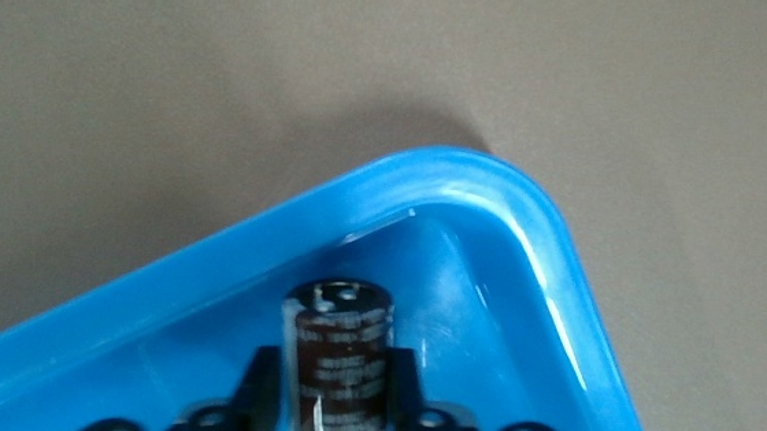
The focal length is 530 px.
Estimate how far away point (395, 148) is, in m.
0.155
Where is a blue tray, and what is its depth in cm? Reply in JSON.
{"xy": [443, 225], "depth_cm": 15.7}
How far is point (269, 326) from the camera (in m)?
0.161
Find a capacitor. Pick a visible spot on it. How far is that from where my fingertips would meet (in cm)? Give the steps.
Where the fingertips would meet: at (334, 396), depth ≈ 16.4 cm
Capacitor: at (337, 319), depth ≈ 13.1 cm
Ahead = object depth - fingertip depth = 13.1 - 16.4 = -3.3 cm
Right of the fingertips ≈ 0.3 cm
Down from the fingertips ≈ -3.2 cm
Total distance = √(ahead² + right² + down²) = √((-3.3)² + 0.3² + (-3.2)²) = 4.6 cm
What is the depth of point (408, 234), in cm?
15.8
